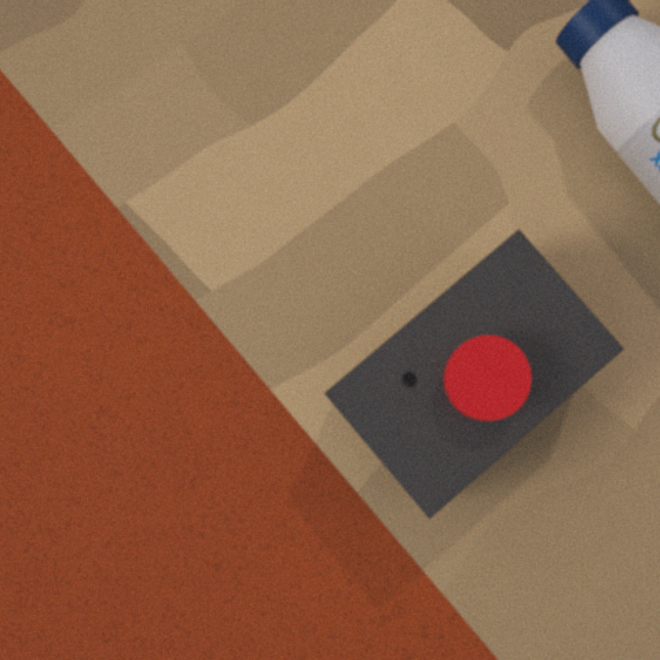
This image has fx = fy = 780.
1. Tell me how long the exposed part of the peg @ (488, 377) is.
0.013 m
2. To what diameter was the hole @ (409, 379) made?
0.005 m
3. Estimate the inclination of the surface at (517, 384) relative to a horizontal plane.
0°
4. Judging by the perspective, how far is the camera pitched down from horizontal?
82°
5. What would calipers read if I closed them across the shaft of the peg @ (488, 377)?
0.027 m
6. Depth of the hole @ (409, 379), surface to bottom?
0.004 m
